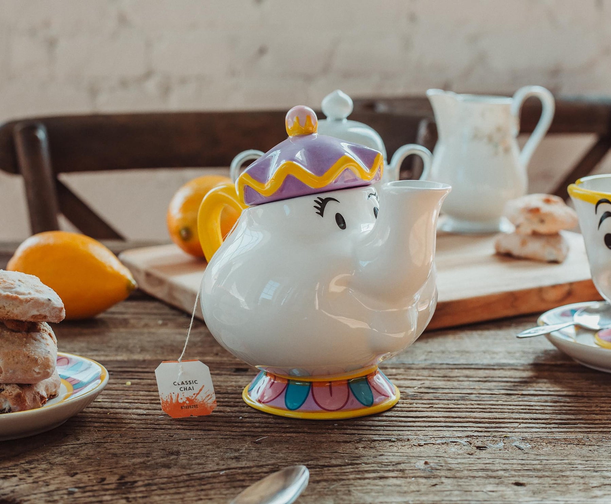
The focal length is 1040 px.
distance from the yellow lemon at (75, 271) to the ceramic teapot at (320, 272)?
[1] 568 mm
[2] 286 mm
2
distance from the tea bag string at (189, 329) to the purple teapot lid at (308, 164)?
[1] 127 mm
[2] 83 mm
1
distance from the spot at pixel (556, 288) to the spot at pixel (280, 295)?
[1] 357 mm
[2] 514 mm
1
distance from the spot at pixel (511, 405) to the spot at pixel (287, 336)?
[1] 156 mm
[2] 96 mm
1
